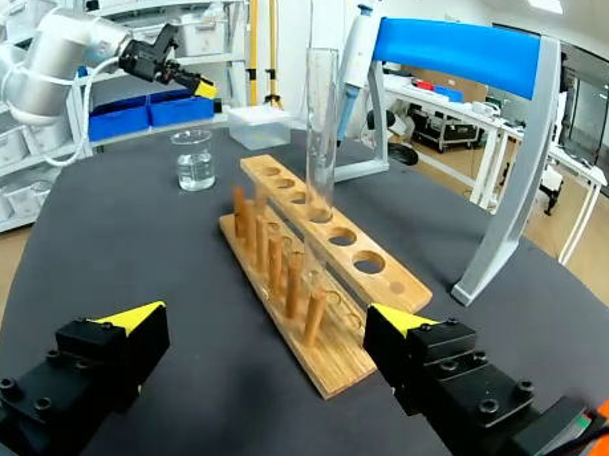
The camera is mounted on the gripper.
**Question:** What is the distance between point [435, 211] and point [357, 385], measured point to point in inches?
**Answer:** 11.8 in

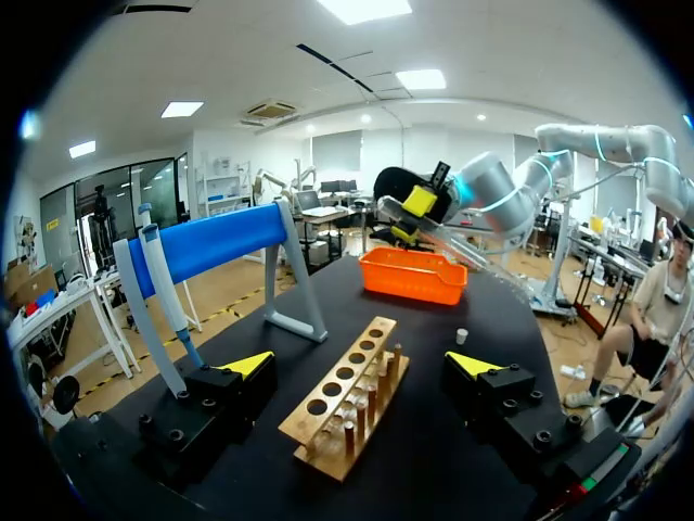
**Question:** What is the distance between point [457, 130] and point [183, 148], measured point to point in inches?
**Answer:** 235.4 in

